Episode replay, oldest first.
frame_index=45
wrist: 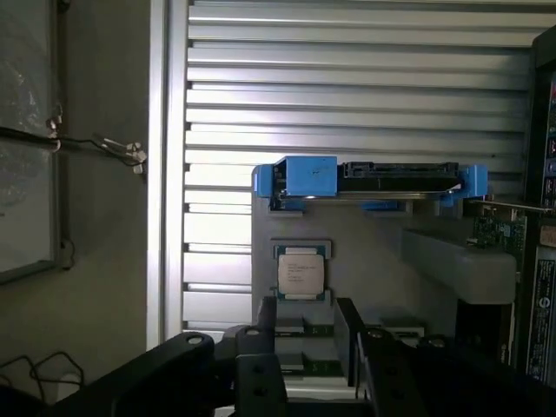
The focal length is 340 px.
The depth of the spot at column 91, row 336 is one hundred nineteen centimetres.
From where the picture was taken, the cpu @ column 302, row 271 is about thirty-two centimetres away.
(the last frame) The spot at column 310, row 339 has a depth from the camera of thirty-three centimetres.
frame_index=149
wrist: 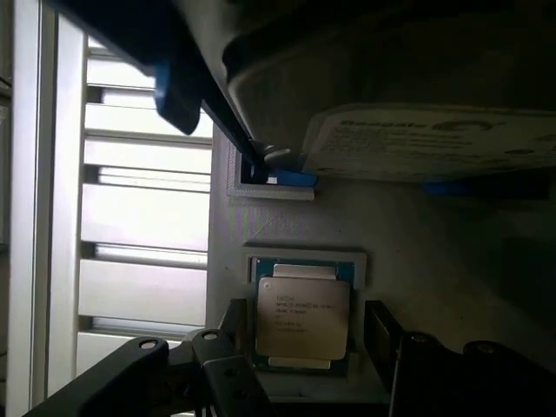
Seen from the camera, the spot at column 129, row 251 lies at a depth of eighteen centimetres.
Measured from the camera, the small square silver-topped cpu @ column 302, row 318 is sixteen centimetres away.
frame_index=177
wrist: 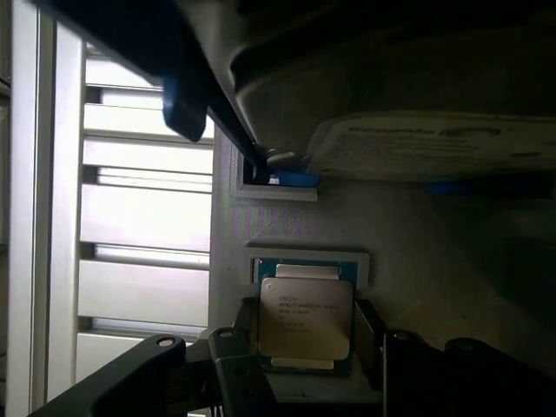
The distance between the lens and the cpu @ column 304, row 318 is fifteen centimetres.
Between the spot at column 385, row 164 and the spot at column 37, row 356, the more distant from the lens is the spot at column 37, row 356.
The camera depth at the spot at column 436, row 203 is sixteen centimetres.
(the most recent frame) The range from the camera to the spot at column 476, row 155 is seven centimetres.
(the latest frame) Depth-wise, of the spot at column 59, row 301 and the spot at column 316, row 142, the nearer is the spot at column 316, row 142.
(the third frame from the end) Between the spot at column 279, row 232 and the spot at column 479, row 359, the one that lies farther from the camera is the spot at column 279, row 232.
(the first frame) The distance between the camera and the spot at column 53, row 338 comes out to one hundred twenty centimetres.
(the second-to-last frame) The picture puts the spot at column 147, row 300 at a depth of eighteen centimetres.
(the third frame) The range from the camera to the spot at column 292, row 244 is sixteen centimetres.
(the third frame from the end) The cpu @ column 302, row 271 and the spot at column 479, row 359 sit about twenty-three centimetres from each other.
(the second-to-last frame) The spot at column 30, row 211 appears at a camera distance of seventeen centimetres.
